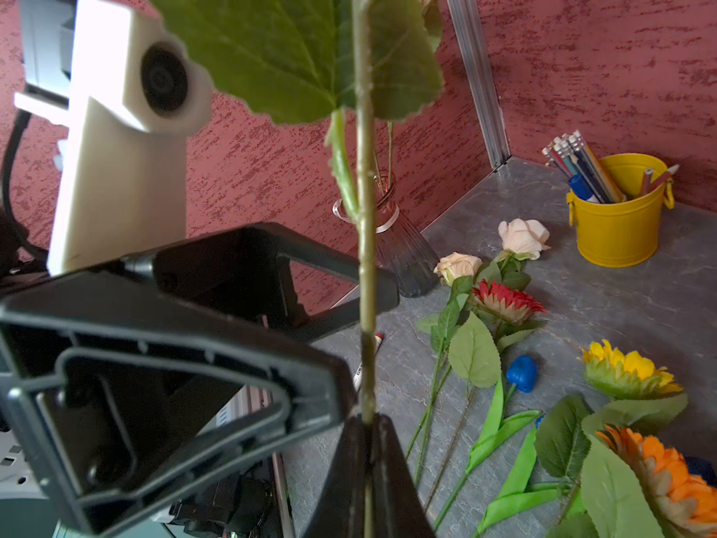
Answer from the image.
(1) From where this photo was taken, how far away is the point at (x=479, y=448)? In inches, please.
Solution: Estimated at 15 inches.
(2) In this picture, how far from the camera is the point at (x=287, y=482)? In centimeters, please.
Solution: That's 49 centimeters.
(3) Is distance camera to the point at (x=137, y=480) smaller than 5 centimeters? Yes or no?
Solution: no
